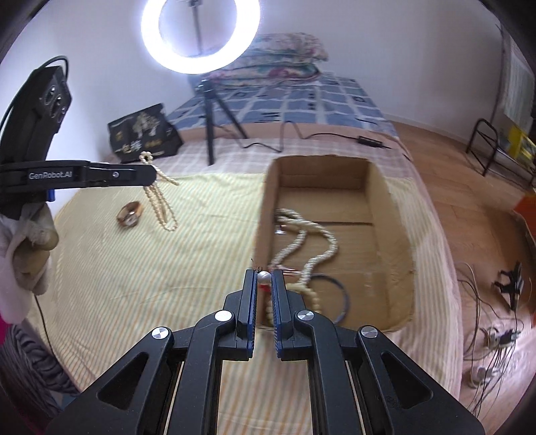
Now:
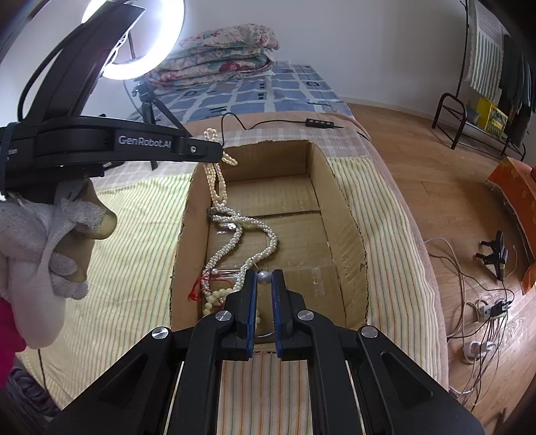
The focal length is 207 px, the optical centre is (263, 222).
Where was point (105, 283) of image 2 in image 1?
[158, 268]
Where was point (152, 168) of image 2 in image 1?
[209, 163]
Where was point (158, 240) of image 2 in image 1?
[220, 232]
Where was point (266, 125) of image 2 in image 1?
[321, 138]
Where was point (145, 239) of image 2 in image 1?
[206, 230]
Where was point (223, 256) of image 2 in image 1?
[288, 254]
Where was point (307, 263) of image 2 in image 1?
[361, 268]
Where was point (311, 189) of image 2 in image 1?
[366, 204]
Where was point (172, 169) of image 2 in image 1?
[232, 167]
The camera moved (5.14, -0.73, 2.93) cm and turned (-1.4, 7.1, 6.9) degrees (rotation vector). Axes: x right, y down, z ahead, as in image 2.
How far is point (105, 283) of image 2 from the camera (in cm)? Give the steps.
Same point in image 1: (158, 268)
Lens distortion: too large to triangulate
Estimated depth ~ 23.1 cm
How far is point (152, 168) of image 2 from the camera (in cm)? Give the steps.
Same point in image 1: (209, 163)
Lens distortion: too large to triangulate
Estimated depth ~ 39.5 cm
